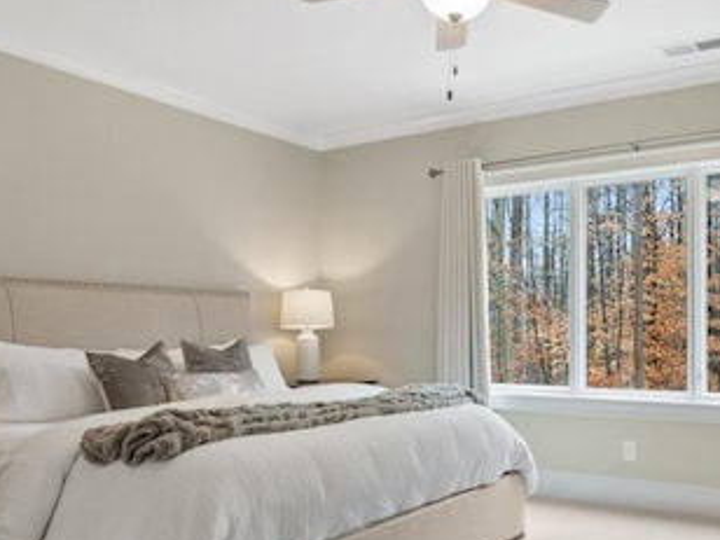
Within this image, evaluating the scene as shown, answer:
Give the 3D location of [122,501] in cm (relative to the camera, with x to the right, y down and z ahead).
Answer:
(-71, 72, 229)

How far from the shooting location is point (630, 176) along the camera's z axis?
4351mm

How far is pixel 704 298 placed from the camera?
397 cm

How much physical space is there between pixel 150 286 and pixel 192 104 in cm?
127

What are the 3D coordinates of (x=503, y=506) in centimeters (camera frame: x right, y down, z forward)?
(73, 120, 339)

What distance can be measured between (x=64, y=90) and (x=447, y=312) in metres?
2.64

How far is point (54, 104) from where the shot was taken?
443 cm

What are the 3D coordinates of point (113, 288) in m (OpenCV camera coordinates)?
(-1.41, 0.13, 4.51)

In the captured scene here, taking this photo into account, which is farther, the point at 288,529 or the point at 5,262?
the point at 5,262

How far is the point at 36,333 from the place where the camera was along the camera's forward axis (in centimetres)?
408

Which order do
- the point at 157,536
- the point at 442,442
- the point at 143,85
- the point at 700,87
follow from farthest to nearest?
the point at 143,85
the point at 700,87
the point at 442,442
the point at 157,536

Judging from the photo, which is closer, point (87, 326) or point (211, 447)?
point (211, 447)

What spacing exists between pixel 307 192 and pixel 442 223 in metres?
1.32

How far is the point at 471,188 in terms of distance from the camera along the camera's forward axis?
4.89 metres

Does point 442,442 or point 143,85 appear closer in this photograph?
point 442,442

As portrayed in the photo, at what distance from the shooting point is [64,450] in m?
2.57

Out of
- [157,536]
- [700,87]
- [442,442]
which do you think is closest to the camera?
[157,536]

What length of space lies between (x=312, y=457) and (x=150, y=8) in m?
2.44

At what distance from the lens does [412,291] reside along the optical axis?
17.3 feet

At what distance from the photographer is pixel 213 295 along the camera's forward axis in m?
5.01

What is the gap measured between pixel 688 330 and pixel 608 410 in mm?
723

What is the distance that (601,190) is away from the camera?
4.53 meters

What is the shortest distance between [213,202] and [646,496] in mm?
3533
